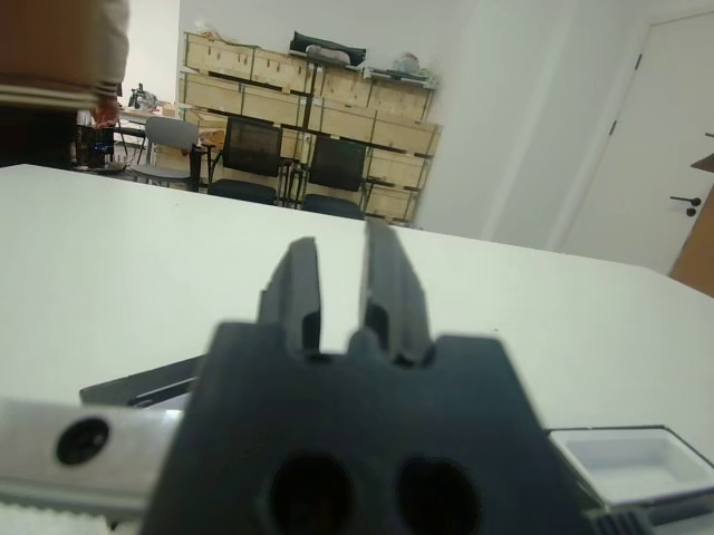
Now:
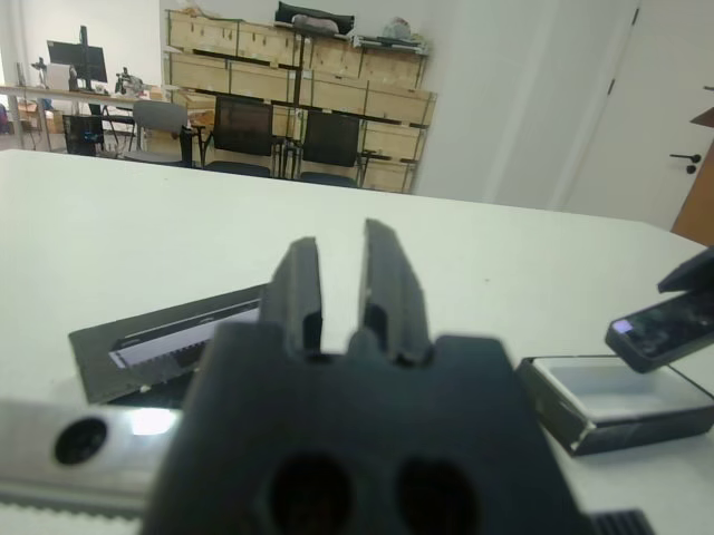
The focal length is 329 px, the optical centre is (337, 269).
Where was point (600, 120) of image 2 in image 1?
[601, 160]
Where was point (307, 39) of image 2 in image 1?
[319, 68]
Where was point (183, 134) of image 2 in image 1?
[193, 151]
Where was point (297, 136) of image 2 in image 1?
[304, 159]
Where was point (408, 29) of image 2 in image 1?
[417, 64]
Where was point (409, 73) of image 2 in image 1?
[416, 105]
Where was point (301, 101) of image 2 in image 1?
[310, 127]
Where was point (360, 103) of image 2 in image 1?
[368, 131]
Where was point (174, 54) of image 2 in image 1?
[190, 74]
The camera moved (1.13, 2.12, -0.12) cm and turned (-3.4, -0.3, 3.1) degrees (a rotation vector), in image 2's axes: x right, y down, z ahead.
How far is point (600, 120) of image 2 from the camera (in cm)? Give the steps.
Match in image 1: (601, 160)
Lens distortion: small
Without the rotation = (601, 160) rotated by (3.4, 0.3, -3.1) degrees = (603, 123)
Shift in x = 603 − 600 = 3 px, too small to triangulate
Depth by eye ≈ 223.6 cm
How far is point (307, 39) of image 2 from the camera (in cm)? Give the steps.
Match in image 1: (319, 68)
Lens distortion: small
Without the rotation = (319, 68) rotated by (3.4, 0.3, -3.1) degrees = (308, 42)
Shift in y = 42 − 39 = 3 px, too small to triangulate
Depth by eye ≈ 230.0 cm
